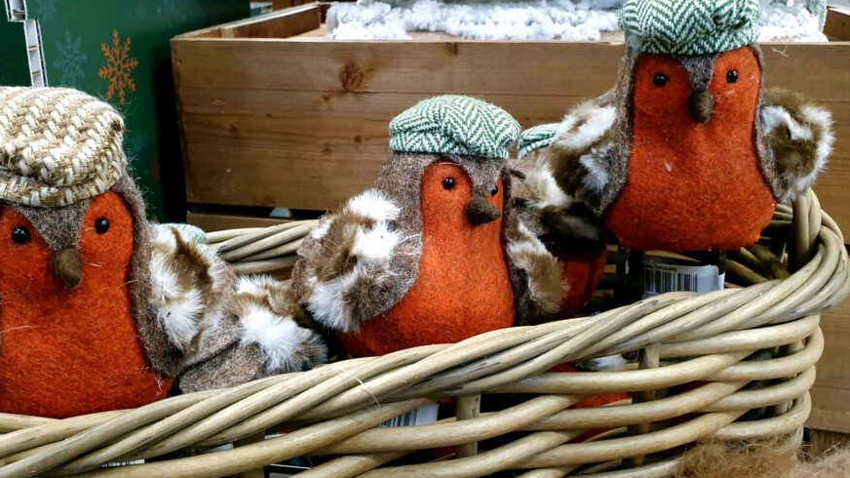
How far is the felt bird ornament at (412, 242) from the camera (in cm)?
48.8
